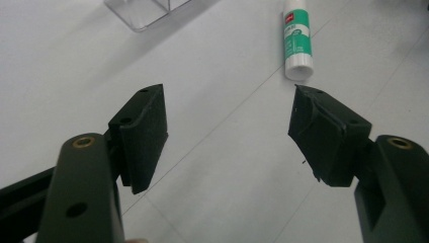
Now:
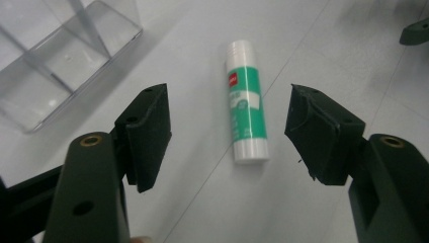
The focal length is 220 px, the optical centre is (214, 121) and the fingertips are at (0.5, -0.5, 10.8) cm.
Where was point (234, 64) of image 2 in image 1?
[291, 7]
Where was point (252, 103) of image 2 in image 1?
[304, 32]
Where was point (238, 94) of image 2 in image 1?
[293, 26]
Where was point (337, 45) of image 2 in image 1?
[370, 16]
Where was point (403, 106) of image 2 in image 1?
[420, 68]
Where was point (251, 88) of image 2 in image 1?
[304, 23]
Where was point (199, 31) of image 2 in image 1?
out of view
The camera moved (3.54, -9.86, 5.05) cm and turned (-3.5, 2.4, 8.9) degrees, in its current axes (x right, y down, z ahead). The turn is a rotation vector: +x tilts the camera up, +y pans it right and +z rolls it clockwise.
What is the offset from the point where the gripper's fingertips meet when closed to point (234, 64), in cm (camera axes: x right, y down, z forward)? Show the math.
In image 1: (291, 7)
Lens distortion: small
Without the rotation = (291, 7) rotated by (3.5, -2.4, -8.9) degrees = (263, -19)
Shift in y = -19 − 64 = -83 px
Pixels from centre = -19 − 121 = -140 px
Depth = (focal length × move down − pixels from centre × move ahead) / shift = (220 × (-9.86) − (-140) × 5.05) / (-83) = (-2169.2 − (-707)) / (-83) = -1462.2 / (-83) = 17.6 cm
Right of the camera = (x − centre x) × depth / focal length = (234 − 214) × 17.6 / 220 = 1.6 cm
Down from the camera = (y − centre y) × depth / focal length = (64 − 121) × 17.6 / 220 = -4.6 cm
From the fingertips = (right, down, depth) − fingertips = (1.6, -4.6, 17.6) − (0.5, -0.5, 10.8) = (1.1, -4.1, 6.8) cm
Is that point where the fingertips would close? no
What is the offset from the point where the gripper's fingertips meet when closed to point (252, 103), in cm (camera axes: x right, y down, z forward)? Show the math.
In image 1: (304, 32)
Lens distortion: small
Without the rotation = (304, 32) rotated by (3.5, -2.4, -8.9) degrees = (280, 5)
Shift in y = 5 − 103 = -98 px
Pixels from centre = 5 − 121 = -116 px
Depth = (focal length × move down − pixels from centre × move ahead) / shift = (220 × (-9.86) − (-116) × 5.05) / (-98) = (-2169.2 − (-585.8)) / (-98) = -1583.4 / (-98) = 16.2 cm
Right of the camera = (x − centre x) × depth / focal length = (252 − 214) × 16.2 / 220 = 2.8 cm
Down from the camera = (y − centre y) × depth / focal length = (103 − 121) × 16.2 / 220 = -1.3 cm
From the fingertips = (right, down, depth) − fingertips = (2.8, -1.3, 16.2) − (0.5, -0.5, 10.8) = (2.3, -0.8, 5.4) cm
Is that point where the fingertips would close? no
